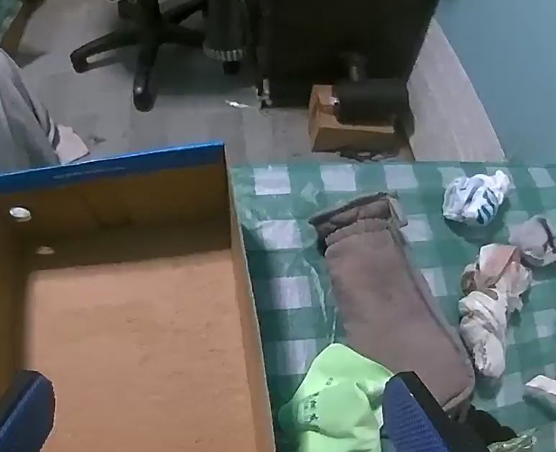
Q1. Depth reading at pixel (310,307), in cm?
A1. ~39.6 cm

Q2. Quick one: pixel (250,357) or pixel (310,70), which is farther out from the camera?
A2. pixel (310,70)

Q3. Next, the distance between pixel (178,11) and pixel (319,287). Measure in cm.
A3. ~139.2 cm

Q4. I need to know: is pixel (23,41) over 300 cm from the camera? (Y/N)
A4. N

